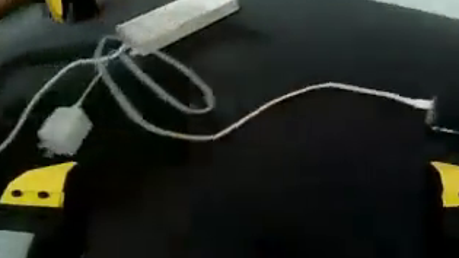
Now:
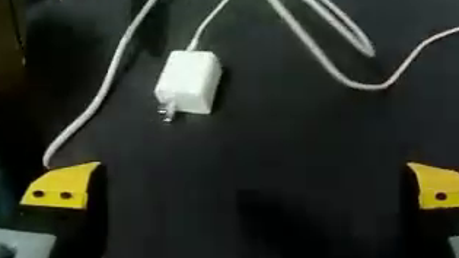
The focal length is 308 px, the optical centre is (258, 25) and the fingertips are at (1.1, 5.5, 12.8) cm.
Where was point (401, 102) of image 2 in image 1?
[229, 151]
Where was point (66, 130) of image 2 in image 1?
out of view
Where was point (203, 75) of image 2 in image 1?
[73, 125]
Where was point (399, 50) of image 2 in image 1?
[244, 108]
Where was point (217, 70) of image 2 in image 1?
[87, 123]
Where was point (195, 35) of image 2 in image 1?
[80, 99]
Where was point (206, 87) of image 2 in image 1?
[75, 135]
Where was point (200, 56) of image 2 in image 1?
[75, 111]
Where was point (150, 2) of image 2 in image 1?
[57, 76]
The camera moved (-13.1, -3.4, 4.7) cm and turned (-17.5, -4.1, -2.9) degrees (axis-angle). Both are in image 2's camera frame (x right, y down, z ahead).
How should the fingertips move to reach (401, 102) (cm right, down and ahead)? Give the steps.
Same point in image 1: (229, 151)
Lens distortion: too large to triangulate
Depth ≈ 23.3 cm
Right of the camera ≈ 12.0 cm
Down from the camera ≈ 6.5 cm
Offset = (right, down, depth) − fingertips = (12.0, 6.5, 23.3) − (1.1, 5.5, 12.8) = (10.9, 1.0, 10.5) cm
Is that point where the fingertips would close? no
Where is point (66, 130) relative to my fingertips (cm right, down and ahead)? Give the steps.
Same point in image 1: out of view, so can't triangulate
Depth ≈ 23.2 cm
Right of the camera ≈ -17.7 cm
Down from the camera ≈ 9.7 cm
Offset = (right, down, depth) − fingertips = (-17.7, 9.7, 23.2) − (1.1, 5.5, 12.8) = (-18.8, 4.2, 10.4) cm
Is that point where the fingertips would close? no
